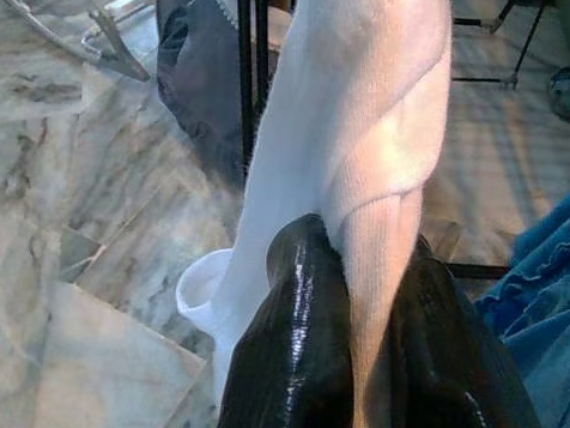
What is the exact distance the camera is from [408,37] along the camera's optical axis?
6.9 cm

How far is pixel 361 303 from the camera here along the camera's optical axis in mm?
65

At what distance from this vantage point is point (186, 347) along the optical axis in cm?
85.7

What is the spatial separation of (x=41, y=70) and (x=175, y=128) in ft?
1.37

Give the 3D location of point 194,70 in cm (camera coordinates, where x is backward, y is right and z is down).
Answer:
(-93.5, -16.9, -26.8)

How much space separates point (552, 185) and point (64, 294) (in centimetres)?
101.3

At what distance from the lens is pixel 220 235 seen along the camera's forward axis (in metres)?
0.98

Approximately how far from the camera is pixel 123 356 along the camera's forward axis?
33.53 inches

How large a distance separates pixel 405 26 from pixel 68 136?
1199 mm

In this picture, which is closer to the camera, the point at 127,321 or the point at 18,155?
the point at 127,321

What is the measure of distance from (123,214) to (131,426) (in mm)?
420

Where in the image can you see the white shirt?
[347, 164]

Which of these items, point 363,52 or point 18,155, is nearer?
point 363,52

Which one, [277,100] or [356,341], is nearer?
[356,341]

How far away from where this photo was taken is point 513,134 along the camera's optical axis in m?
1.11

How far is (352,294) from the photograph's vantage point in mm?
65

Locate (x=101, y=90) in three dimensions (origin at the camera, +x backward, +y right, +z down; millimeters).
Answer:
(-1226, -448, -299)

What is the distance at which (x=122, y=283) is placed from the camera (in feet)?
3.05
